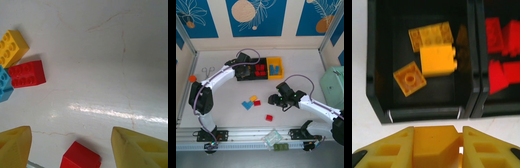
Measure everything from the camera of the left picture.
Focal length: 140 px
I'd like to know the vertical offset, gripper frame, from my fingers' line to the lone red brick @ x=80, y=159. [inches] 3.3 inches down
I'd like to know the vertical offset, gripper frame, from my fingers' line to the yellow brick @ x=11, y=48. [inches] 1.3 inches up
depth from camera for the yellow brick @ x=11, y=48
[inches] 7.3 inches
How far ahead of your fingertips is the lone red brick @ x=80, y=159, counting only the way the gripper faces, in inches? 1.5 inches
